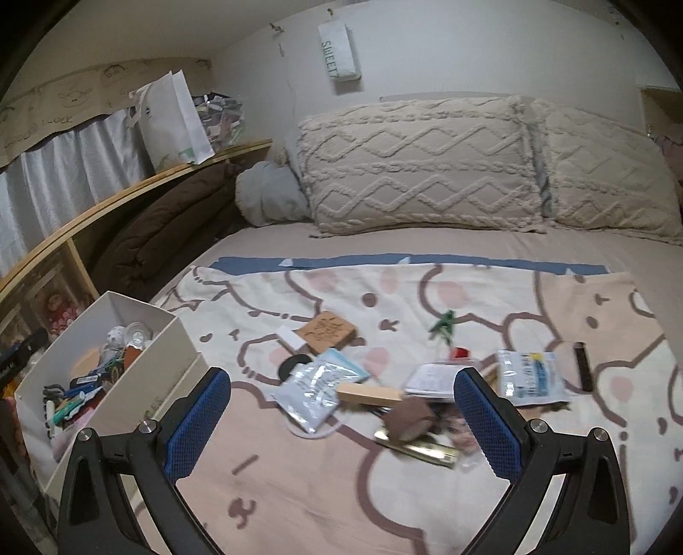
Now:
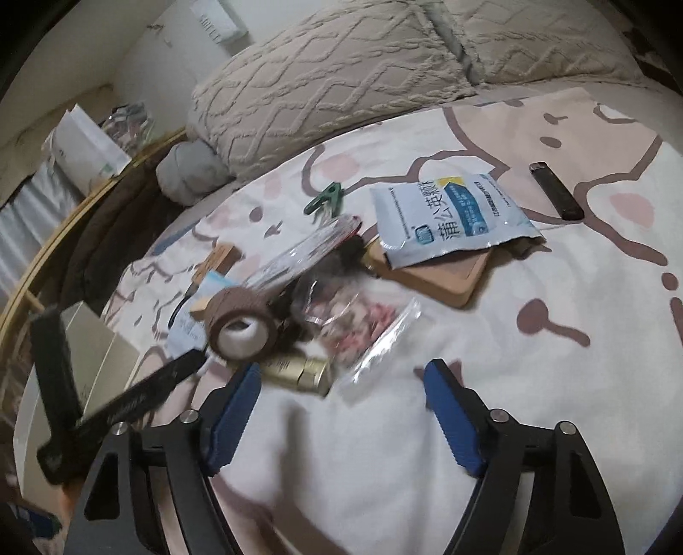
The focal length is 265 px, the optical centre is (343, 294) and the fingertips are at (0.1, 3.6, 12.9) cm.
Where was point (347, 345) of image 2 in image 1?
[472, 443]
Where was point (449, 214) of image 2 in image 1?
[533, 382]
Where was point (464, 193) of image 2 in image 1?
[542, 369]
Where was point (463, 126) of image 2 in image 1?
[543, 292]
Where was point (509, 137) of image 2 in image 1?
[569, 311]
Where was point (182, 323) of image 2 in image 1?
[303, 385]
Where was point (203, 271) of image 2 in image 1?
[313, 334]
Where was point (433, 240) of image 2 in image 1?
[523, 396]
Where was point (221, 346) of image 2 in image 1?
[402, 435]
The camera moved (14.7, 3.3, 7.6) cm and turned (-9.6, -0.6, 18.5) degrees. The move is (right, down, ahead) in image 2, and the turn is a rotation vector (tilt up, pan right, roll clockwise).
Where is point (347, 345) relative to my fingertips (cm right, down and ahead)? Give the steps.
Same point in image 1: (472, 443)
Lens distortion: too large to triangulate
Depth by eye: about 12.7 cm
Right of the camera = (x - centre x) * depth / focal length = (347 - 343) * 12.7 / 265 = 0.2 cm
Down from the camera = (y - centre y) * depth / focal length = (345 - 294) * 12.7 / 265 = 2.4 cm
From the fingertips = (right, down, depth) - fingertips = (0.2, 2.4, 12.7) - (0.1, 3.6, 12.9) = (0.1, -1.2, -0.2) cm
Between the fingers? maybe
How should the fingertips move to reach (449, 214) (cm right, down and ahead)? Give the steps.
Same point in image 1: (533, 382)
Lens distortion: too large to triangulate
Depth by eye: about 13.1 cm
Right of the camera: about 5.8 cm
Down from the camera: about -4.4 cm
From the fingertips = (right, down, depth) - fingertips = (5.8, -4.4, 13.1) - (0.1, 3.6, 12.9) = (5.7, -8.0, 0.2) cm
Between the fingers? no
